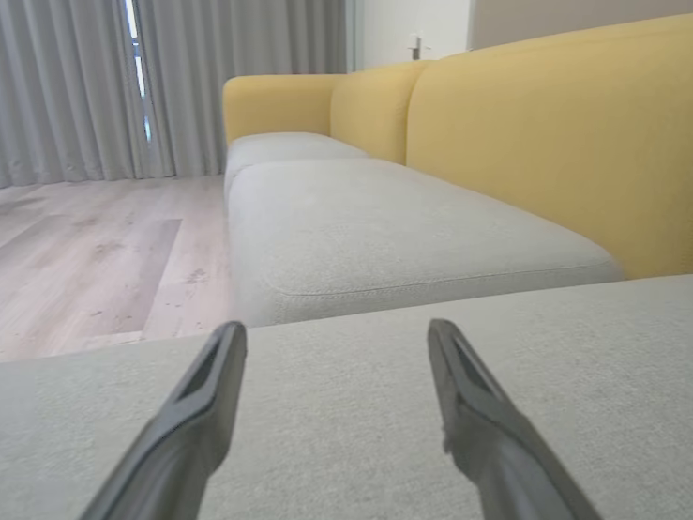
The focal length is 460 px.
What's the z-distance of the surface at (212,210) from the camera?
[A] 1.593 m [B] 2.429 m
B
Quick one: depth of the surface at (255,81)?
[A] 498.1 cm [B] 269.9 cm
B
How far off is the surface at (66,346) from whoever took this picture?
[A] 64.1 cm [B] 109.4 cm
B
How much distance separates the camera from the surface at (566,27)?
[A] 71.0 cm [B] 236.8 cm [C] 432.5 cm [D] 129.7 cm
D
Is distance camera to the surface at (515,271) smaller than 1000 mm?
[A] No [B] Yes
B
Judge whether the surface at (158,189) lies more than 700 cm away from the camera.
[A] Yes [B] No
B
